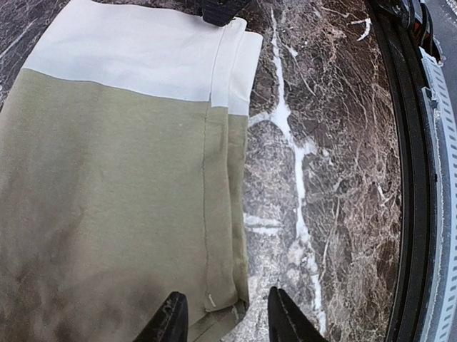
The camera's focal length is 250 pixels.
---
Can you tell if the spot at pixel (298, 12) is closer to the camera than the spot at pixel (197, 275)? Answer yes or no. No
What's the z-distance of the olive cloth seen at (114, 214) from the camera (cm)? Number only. 12.0
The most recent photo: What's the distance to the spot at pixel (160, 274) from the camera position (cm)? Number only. 11.9
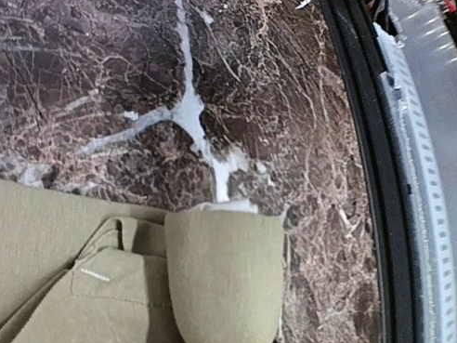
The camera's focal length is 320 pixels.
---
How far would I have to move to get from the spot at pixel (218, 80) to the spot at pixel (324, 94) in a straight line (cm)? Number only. 7.4
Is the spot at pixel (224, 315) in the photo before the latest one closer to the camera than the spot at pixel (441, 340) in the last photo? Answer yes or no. Yes
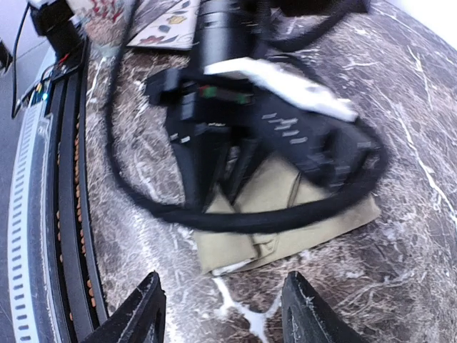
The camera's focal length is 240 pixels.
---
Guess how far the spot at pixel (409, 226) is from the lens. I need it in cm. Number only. 17.1
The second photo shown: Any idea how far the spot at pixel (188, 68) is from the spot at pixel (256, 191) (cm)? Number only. 5.8
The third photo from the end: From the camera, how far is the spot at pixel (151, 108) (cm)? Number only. 13.3
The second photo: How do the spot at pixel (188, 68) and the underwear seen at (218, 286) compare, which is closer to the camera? underwear seen at (218, 286)
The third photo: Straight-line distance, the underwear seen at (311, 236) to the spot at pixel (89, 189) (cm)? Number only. 21.5
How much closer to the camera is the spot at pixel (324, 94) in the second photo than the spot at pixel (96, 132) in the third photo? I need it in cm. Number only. 9.0
